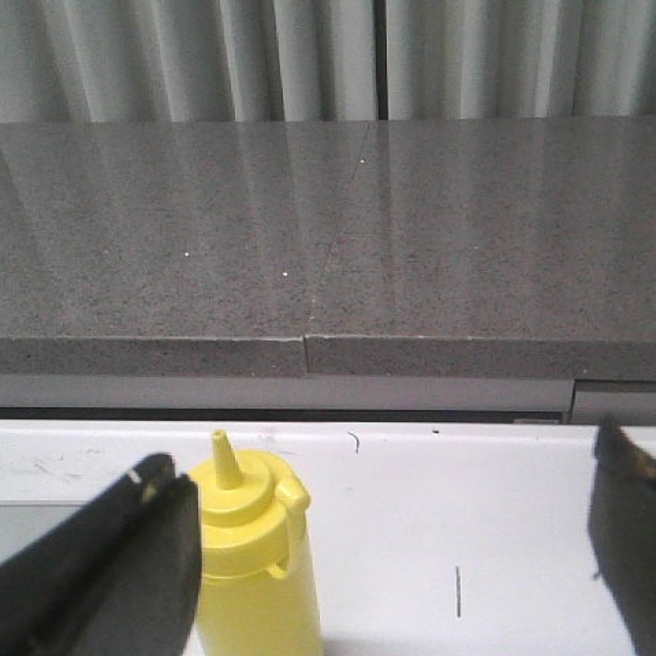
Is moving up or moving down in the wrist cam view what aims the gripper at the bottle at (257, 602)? Down, in its own frame.
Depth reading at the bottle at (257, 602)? Estimated at 30.9 centimeters.
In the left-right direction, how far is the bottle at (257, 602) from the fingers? About 5.8 centimeters to the left, I think.
